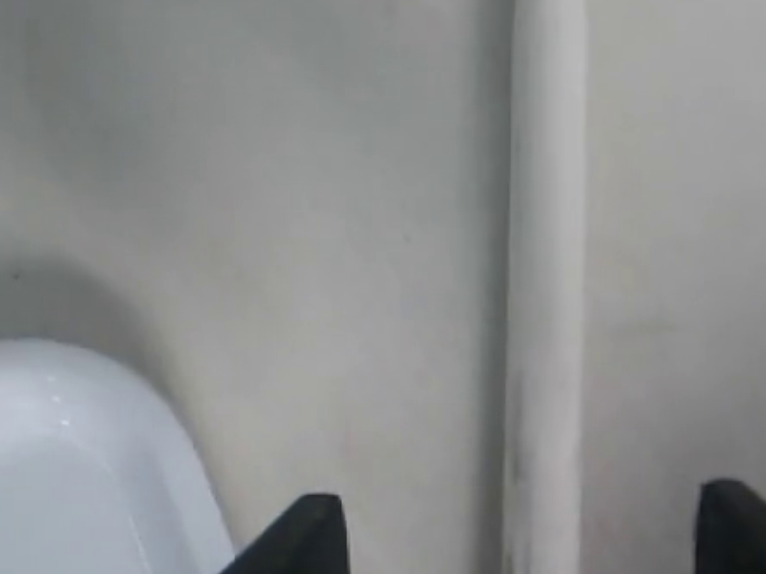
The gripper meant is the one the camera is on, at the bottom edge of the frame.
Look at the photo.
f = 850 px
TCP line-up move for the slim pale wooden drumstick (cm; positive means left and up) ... -0.7, 1.9
